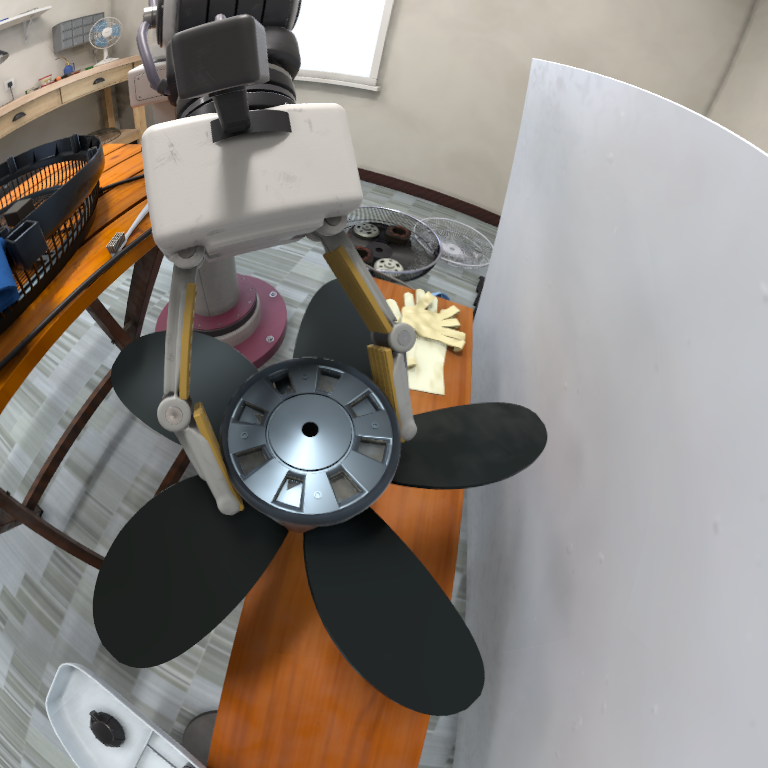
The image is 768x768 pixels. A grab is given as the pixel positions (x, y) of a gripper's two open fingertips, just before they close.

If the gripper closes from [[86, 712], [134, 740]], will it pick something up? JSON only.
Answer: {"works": true}

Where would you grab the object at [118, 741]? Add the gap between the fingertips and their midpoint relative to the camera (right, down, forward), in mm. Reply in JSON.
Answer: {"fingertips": [[90, 703], [127, 751]], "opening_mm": 80, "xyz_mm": [-355, 443, 188]}

